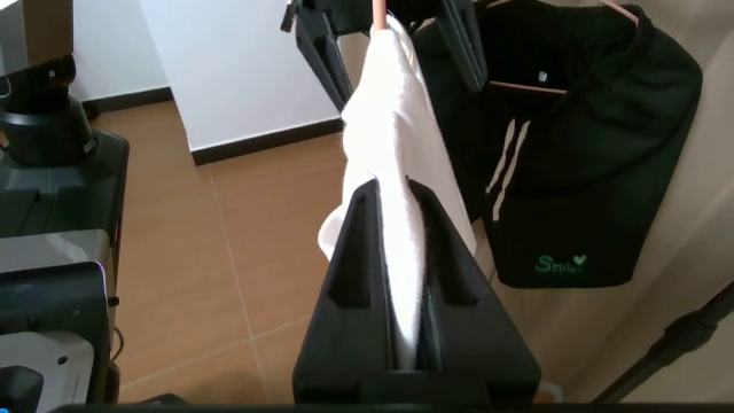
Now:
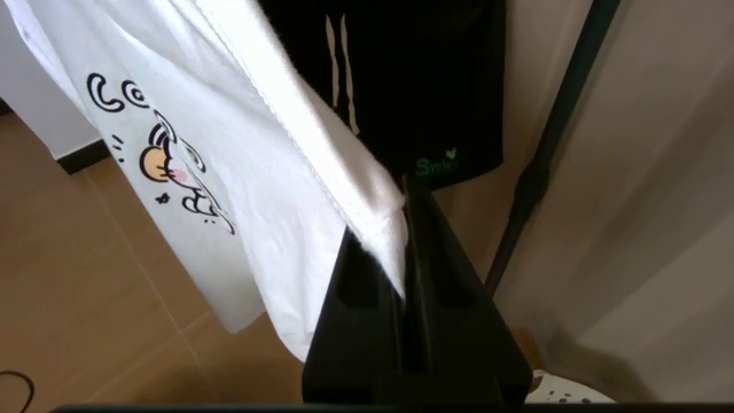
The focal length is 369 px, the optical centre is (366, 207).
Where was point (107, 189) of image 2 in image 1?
[222, 187]
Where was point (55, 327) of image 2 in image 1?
[152, 297]
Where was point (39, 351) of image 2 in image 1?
[135, 314]
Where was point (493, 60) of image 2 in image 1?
[657, 188]
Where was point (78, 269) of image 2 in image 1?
[182, 250]
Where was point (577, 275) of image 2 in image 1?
out of view
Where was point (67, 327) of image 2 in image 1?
[160, 300]
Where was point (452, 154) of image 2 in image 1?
[580, 260]
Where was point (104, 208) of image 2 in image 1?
[216, 202]
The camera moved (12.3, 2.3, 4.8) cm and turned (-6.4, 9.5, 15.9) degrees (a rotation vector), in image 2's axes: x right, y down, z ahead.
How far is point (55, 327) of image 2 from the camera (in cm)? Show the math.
Match in image 1: (152, 297)
Lens distortion: too large to triangulate
Estimated depth ≈ 116.0 cm
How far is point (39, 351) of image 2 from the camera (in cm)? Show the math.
Match in image 1: (135, 314)
Lens distortion: too large to triangulate
Estimated depth ≈ 110.7 cm
